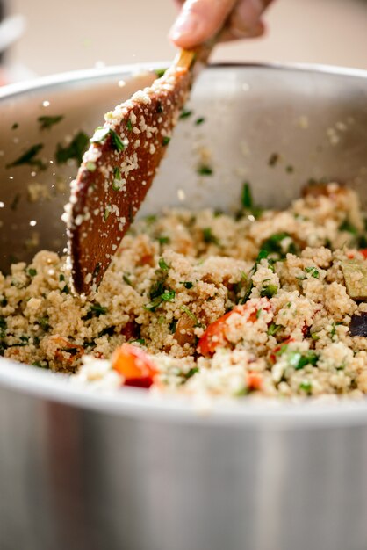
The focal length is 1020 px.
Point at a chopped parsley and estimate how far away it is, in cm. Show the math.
Location: (30, 158)
Edge pixels: (6, 167), (42, 148)
Size in pixels = √((42 - 6)² + (167 - 148)²) = 41 px
Physical size ≈ 2.4 cm
Depth = focal length × physical size / size in pixels = 1020 × 2.4 / 41 = 59.7 cm
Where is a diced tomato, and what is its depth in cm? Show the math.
Location: (220, 326)
Edge pixels: (197, 350), (266, 298)
Size in pixels = √((266 - 197)² + (350 - 298)²) = 86 px
Physical size ≈ 4.2 cm
Depth = focal length × physical size / size in pixels = 1020 × 4.2 / 86 = 49.8 cm
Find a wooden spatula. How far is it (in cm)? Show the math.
Location: (122, 170)
Edge pixels: (75, 287), (182, 50)
Size in pixels = √((182 - 75)² + (287 - 50)²) = 260 px
Physical size ≈ 13.4 cm
Depth = focal length × physical size / size in pixels = 1020 × 13.4 / 260 = 52.6 cm
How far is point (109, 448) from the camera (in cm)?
39.0
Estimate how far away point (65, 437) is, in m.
0.395
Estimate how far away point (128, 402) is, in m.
0.378
